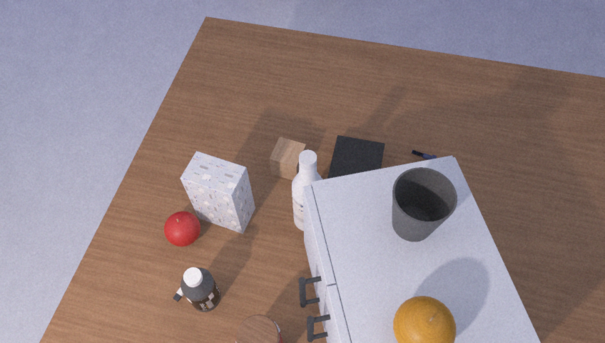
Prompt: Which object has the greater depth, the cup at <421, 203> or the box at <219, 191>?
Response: box

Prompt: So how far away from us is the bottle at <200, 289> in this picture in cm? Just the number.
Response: 78.3

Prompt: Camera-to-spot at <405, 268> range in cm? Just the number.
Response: 66.3

